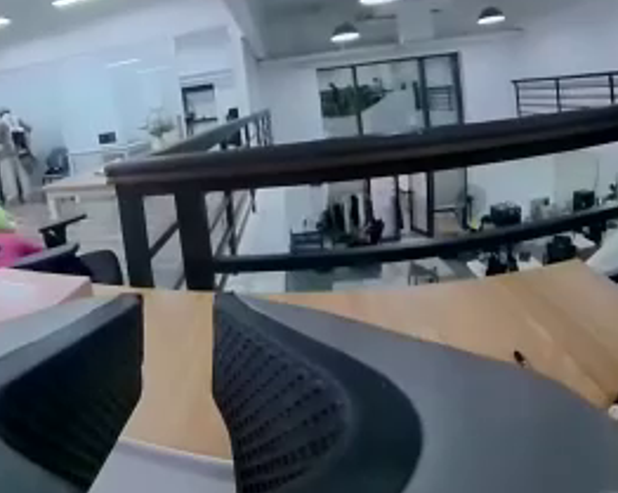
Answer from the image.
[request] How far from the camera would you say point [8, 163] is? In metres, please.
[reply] Approximately 4.00 m.
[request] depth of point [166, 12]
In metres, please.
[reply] Looks like 4.22 m.
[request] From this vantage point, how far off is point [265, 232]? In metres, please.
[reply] Roughly 2.85 m from the viewpoint.
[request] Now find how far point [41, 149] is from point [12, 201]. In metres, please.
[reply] About 0.95 m.
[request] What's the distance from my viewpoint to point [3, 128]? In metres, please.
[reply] Depth: 3.76 m.
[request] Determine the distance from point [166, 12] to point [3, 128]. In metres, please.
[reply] approx 3.13 m
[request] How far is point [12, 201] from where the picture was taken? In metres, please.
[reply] Close to 4.24 m.
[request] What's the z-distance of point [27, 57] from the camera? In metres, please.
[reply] Around 3.94 m.
